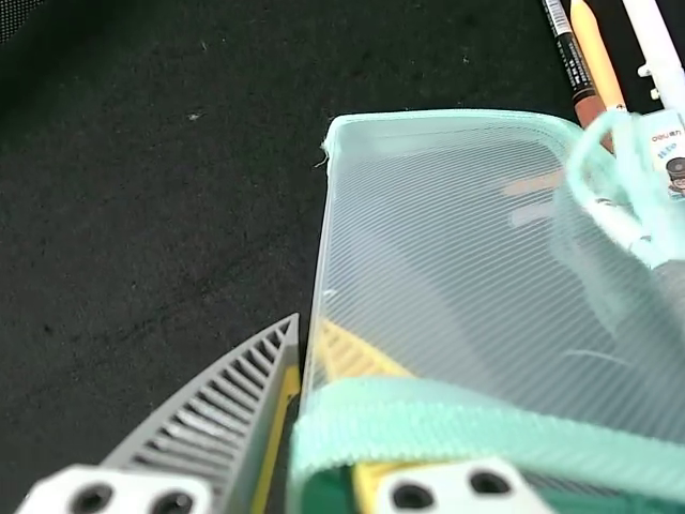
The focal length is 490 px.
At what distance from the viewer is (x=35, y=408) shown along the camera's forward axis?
1.017 ft

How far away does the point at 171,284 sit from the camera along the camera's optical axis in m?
0.297

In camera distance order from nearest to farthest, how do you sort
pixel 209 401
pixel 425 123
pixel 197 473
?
pixel 197 473 < pixel 209 401 < pixel 425 123

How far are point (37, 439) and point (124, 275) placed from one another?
4.54 inches

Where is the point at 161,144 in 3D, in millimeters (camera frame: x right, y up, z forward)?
(-112, 70, 321)

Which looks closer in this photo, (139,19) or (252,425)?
(252,425)

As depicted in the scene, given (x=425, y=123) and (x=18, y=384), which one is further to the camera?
(x=18, y=384)

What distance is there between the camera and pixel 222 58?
0.320 m

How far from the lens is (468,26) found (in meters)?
0.274

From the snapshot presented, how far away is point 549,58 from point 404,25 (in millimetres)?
84

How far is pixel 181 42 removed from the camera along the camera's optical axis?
1.091ft

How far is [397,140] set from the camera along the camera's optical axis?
10.13 inches

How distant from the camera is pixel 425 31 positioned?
0.281m

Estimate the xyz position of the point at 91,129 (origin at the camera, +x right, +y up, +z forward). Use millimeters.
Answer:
(-167, 85, 341)

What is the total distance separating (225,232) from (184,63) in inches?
4.91

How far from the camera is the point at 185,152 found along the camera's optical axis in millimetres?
313

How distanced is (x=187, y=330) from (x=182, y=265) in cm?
4.0

